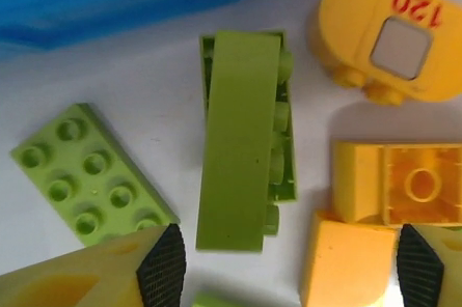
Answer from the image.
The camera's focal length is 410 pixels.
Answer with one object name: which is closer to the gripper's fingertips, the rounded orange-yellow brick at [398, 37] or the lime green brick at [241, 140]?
The lime green brick.

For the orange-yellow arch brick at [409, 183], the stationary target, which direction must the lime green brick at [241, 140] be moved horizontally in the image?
Right.

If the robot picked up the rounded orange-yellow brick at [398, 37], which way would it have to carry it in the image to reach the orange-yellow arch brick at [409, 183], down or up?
Down.

